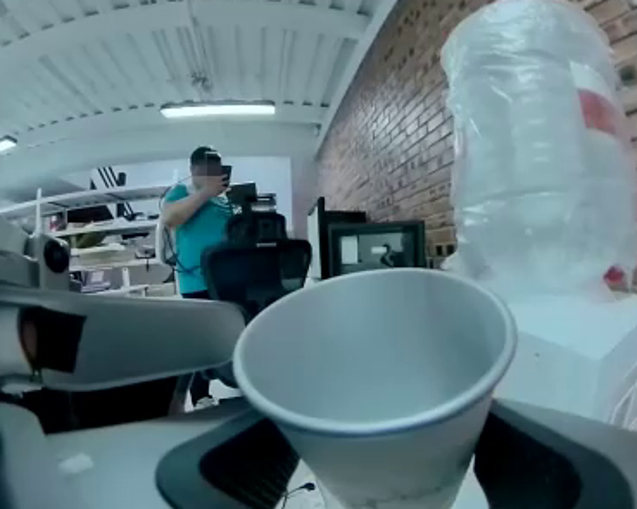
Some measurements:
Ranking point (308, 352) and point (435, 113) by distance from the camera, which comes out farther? Point (435, 113).
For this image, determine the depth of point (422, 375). Around 3.3in.
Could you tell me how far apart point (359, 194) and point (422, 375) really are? Around 73.7in.
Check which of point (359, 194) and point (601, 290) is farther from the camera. Point (359, 194).
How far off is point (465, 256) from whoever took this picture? Around 13.8in.
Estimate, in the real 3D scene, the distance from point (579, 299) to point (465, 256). Around 6.8in.
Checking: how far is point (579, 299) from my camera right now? Around 7.8in.
